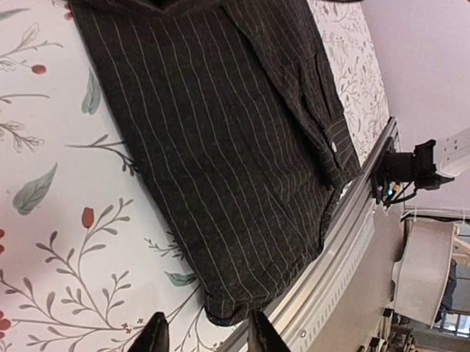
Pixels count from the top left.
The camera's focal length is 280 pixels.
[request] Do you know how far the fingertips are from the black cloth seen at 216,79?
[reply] 15.7 cm.
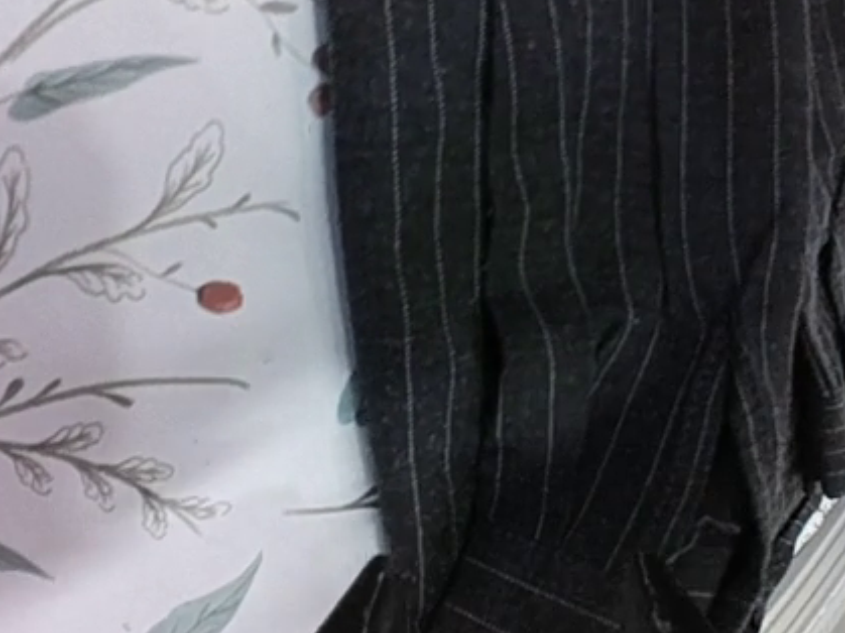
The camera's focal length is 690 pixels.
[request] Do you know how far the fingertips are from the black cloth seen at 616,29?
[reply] 11.4 cm.
